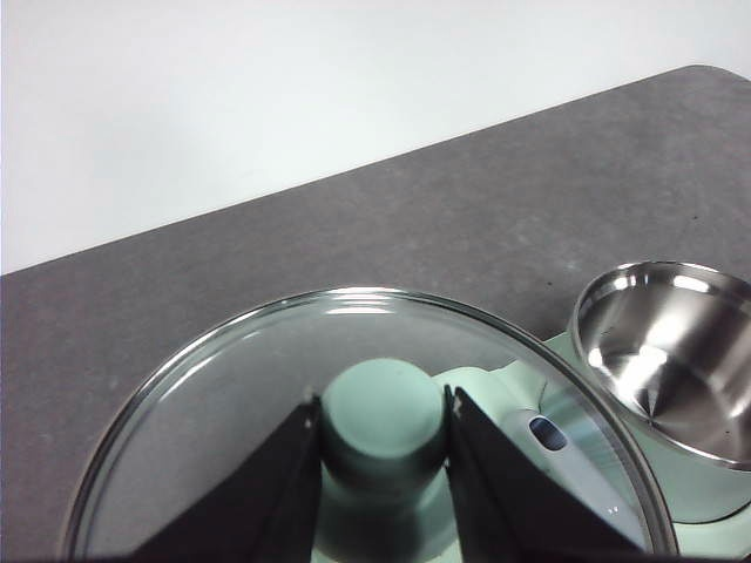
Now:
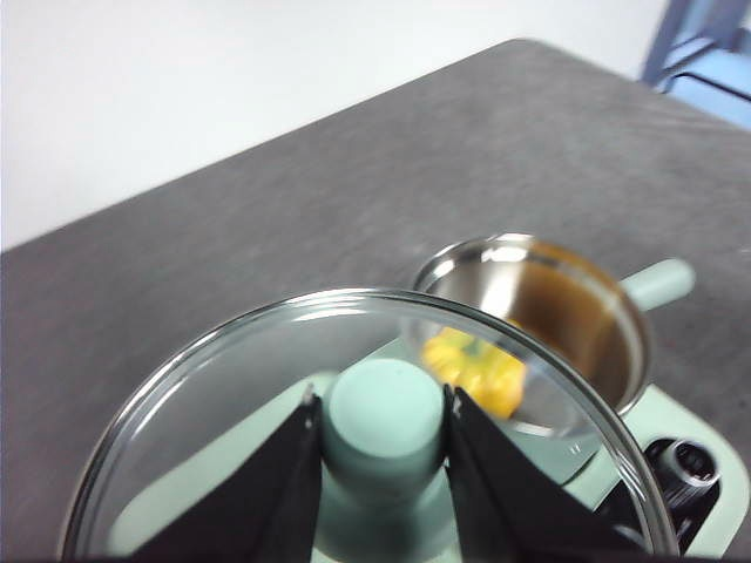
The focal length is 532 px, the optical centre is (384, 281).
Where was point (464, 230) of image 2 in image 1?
[623, 252]
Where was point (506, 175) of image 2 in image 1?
[673, 203]
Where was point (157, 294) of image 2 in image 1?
[324, 272]
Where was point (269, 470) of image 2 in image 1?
on the gripper
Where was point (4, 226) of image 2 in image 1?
[205, 195]
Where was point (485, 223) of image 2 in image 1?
[646, 248]
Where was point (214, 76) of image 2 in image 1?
[397, 80]
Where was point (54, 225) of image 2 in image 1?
[243, 199]
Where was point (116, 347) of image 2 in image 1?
hidden
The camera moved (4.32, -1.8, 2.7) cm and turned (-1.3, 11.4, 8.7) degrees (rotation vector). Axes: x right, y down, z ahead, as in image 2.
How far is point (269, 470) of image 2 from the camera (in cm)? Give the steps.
In image 1: it moves with the camera, so can't triangulate
Depth ≈ 8.6 cm
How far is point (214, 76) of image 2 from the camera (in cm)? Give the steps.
In image 1: (397, 80)
Lens distortion: small
Without the rotation = (397, 80) rotated by (1.3, -11.4, -8.7) degrees = (257, 70)
Disparity in x = 257 − 214 = 43 px
Pixels from centre = 257 − 384 = -127 px
Depth = (focal length × move right − pixels from centre × move ahead) ÷ disparity = (532 × 4.32 − (-127) × 2.7) ÷ 43 = (2298.24 − (-342.9)) ÷ 43 = 2641.14 ÷ 43 = 61.4 cm
